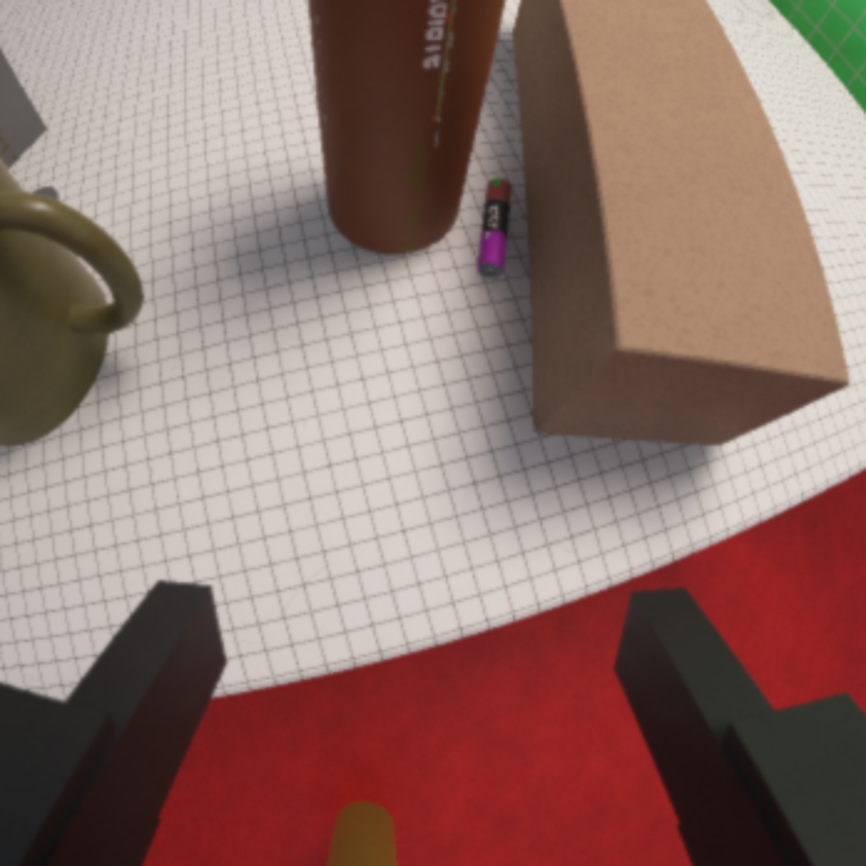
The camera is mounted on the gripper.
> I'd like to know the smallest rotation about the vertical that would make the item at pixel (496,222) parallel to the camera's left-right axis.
82 deg.
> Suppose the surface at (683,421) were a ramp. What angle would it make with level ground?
90 deg.
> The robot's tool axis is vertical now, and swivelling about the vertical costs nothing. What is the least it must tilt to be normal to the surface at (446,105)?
90 deg.
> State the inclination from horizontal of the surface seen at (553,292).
90 deg.
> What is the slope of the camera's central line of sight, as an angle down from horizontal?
74 deg.
